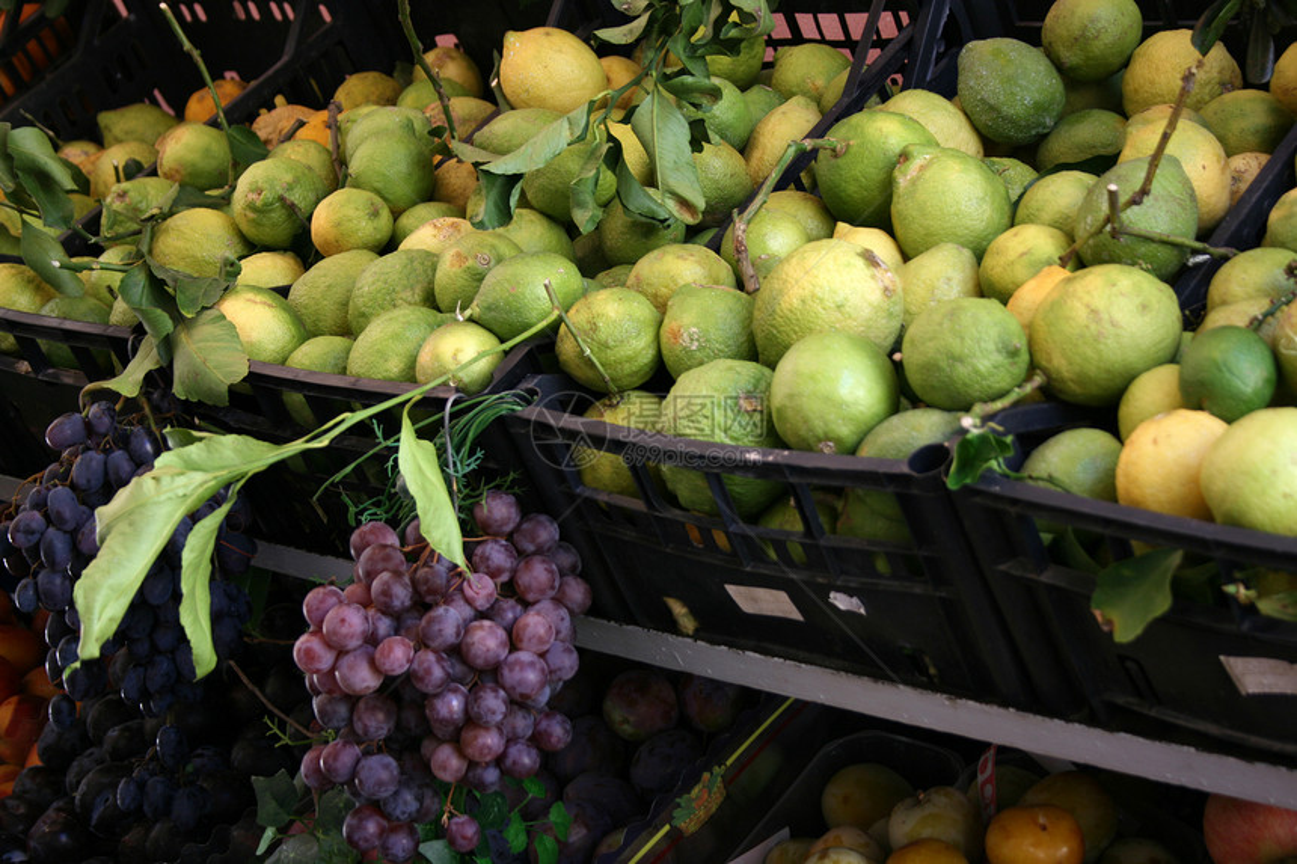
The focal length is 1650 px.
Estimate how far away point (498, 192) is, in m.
0.988
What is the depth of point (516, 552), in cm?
88.2
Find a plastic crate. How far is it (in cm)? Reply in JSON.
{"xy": [795, 575], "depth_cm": 81.3}
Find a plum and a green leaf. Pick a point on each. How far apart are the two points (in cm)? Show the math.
Plum: pixel (640, 704), depth ≈ 108.8 cm
Green leaf: pixel (151, 525), depth ≈ 76.1 cm
Offset across the image ≈ 26.2 cm
Depth offset = 108.8 - 76.1 = 32.7 cm
Distance = √(offset across the image² + depth offset²) = √(26.2² + 32.7²) = 41.9 cm
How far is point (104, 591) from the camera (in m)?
0.744
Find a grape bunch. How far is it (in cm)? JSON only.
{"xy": [441, 673], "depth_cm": 82.2}
